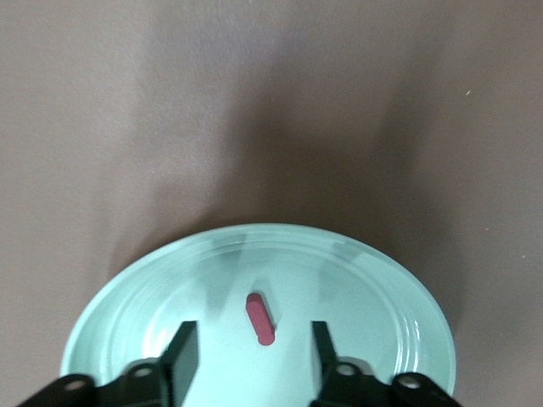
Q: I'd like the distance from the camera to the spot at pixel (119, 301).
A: 16.6 centimeters.
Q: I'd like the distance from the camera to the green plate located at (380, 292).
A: 17.3 centimeters.
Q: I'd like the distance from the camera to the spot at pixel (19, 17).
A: 13.6 centimeters.
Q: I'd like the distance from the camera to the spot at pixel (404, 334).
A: 17.9 centimeters.
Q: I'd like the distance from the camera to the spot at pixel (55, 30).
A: 13.8 centimeters.
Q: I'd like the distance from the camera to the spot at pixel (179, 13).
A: 13.9 centimeters.
